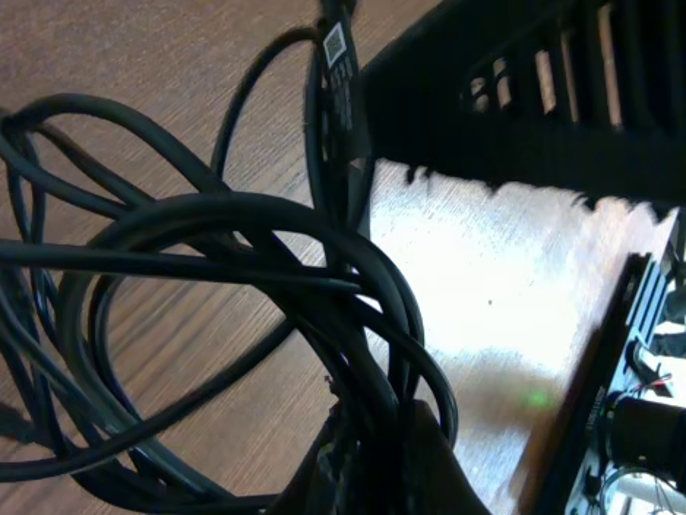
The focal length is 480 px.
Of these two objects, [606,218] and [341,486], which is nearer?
[341,486]

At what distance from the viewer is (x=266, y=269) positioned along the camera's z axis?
93 mm

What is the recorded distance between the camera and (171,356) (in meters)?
0.241

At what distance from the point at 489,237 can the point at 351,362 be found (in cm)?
30.7

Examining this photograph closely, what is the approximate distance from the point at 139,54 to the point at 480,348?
11.50 inches

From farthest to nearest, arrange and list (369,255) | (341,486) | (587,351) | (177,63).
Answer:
(587,351) → (177,63) → (369,255) → (341,486)

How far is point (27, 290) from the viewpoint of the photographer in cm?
18.6

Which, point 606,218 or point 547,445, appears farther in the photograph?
point 606,218

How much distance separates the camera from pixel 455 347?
1.134 feet

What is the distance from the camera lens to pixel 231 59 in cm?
26.3

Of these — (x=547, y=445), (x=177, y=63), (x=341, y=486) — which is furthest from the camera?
(x=547, y=445)

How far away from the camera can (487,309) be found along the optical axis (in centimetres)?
36.7

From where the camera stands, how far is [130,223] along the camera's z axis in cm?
9.7

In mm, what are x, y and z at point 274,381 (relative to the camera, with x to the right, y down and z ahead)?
(-37, 69, 269)

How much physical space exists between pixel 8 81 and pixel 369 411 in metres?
0.215

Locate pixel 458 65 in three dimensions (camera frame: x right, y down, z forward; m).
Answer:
(0.017, -0.029, 0.069)

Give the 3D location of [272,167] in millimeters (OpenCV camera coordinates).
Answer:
(-39, -51, 273)

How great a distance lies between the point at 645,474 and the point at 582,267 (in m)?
0.191

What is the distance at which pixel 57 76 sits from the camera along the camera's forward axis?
0.221 metres

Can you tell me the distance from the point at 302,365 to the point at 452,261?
0.139m

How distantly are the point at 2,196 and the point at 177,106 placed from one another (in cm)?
8.6

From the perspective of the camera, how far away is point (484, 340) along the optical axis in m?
0.363

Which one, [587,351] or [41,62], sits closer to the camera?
[41,62]
